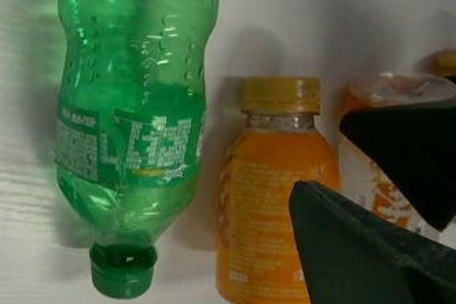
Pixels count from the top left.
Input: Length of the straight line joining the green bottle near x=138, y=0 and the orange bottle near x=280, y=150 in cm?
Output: 11.2
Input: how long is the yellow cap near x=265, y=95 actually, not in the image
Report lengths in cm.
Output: 3.8
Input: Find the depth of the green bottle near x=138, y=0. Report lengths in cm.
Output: 19.0
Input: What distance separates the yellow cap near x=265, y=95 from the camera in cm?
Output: 26.5
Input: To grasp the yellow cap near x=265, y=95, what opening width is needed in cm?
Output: 1.7
